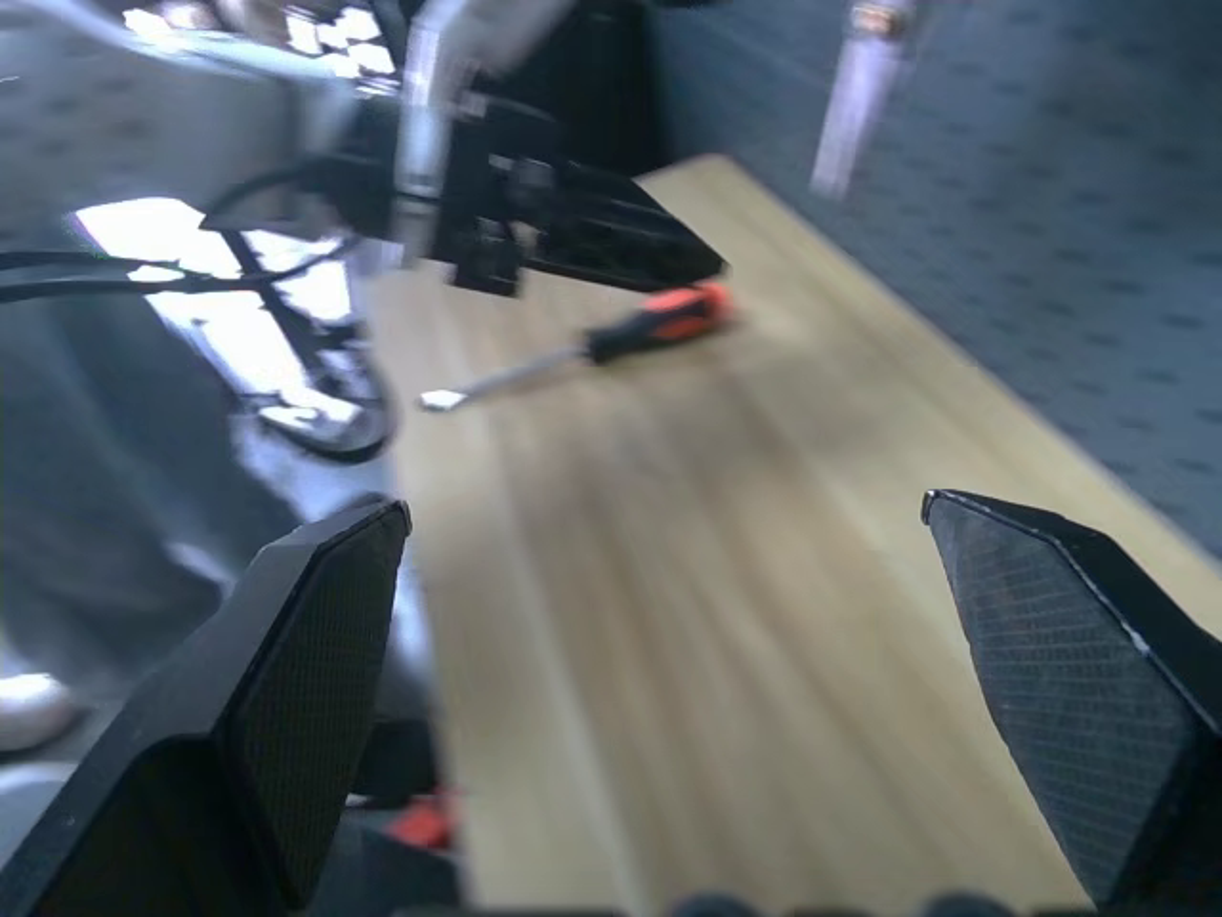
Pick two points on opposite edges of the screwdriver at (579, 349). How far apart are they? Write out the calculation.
Real size ≈ 18.7 cm
Opposite edges: (418, 403), (728, 300)
Apparent size = √((728 − 418)² + (403 − 300)²) = 327 px
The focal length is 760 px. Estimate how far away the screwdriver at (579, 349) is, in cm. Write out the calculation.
Distance from the camera = focal length × real size ÷ apparent size = 760 × 18.7 ÷ 327 = 43.5 cm
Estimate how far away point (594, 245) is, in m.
0.283
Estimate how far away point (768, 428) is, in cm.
36.3
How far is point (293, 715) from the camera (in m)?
0.068
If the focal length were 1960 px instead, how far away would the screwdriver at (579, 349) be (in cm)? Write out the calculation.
Distance from the camera = focal length × real size ÷ apparent size = 1960 × 18.7 ÷ 327 = 112.1 cm
